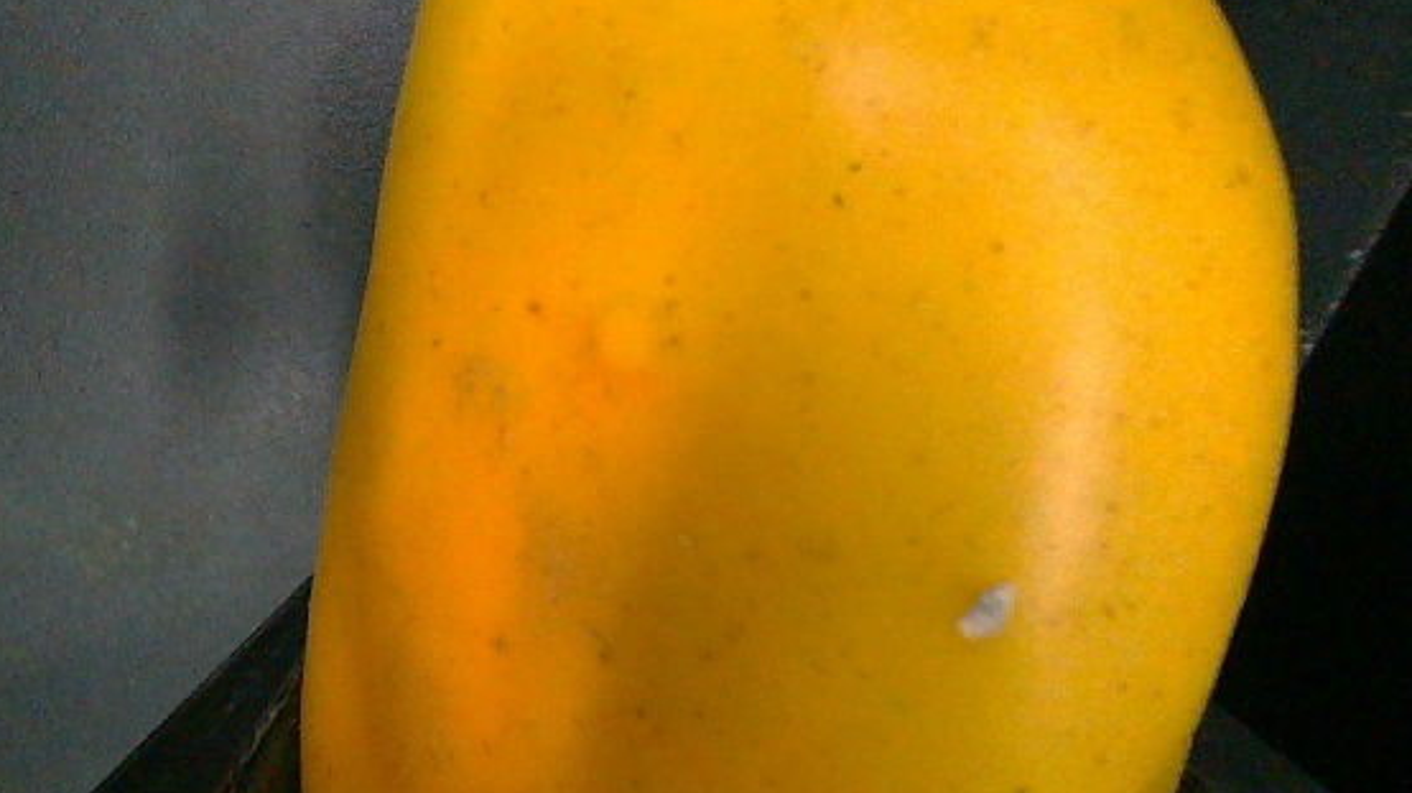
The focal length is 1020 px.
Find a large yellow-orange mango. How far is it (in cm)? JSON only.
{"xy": [801, 404], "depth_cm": 5.7}
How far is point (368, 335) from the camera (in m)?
0.067
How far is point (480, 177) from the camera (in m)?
0.061
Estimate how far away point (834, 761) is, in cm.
5.7
